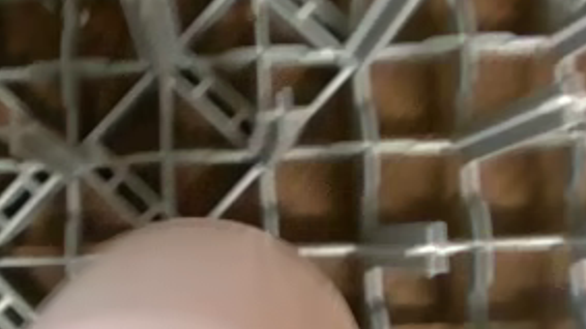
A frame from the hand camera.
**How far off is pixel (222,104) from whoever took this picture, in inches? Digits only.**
10.5

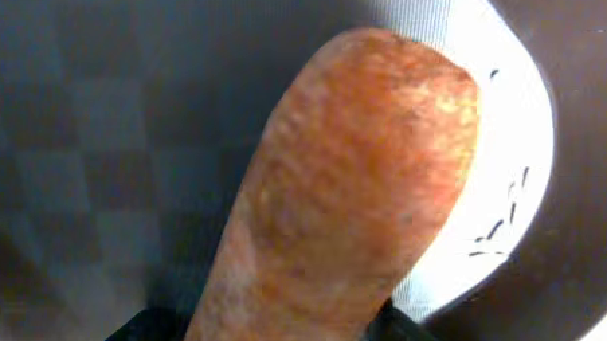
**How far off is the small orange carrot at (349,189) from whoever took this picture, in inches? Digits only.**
2.3

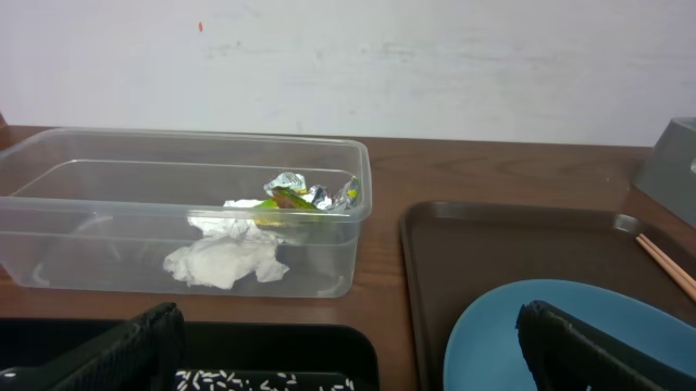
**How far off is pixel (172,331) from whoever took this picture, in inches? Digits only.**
3.6

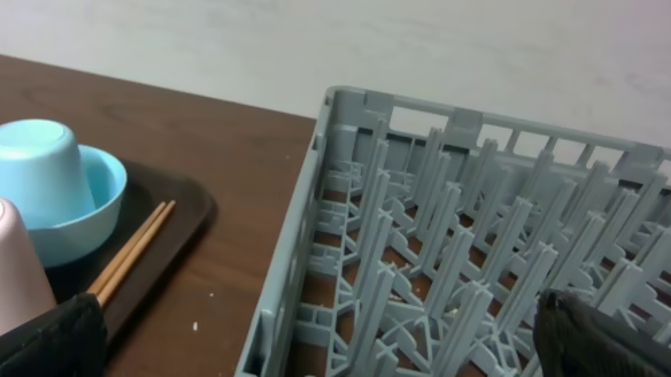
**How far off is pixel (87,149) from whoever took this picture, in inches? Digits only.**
13.7

